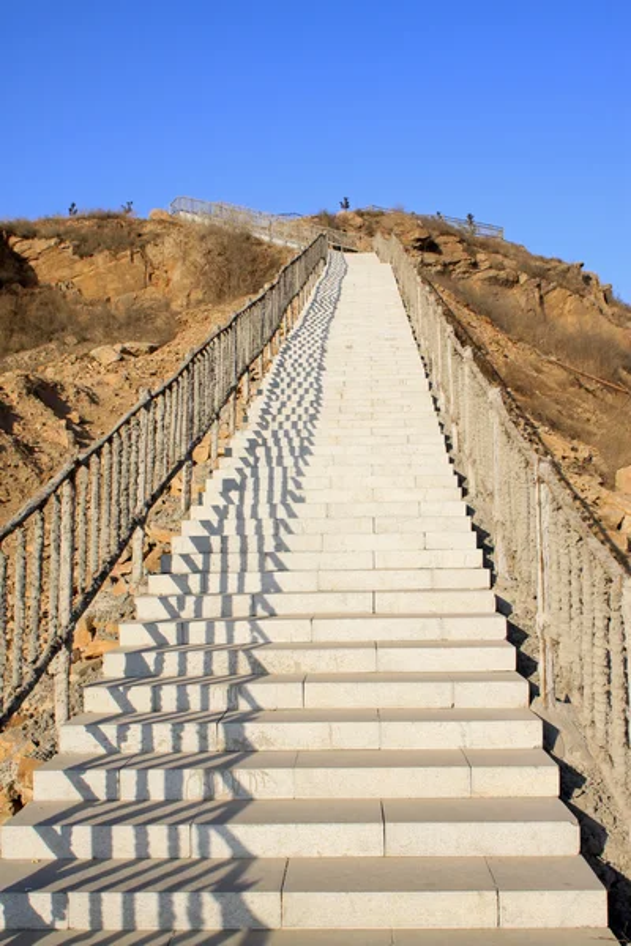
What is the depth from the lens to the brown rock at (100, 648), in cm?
582.4
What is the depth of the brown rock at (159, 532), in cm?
731.2
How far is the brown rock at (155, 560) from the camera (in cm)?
681.6
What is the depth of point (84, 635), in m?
6.068
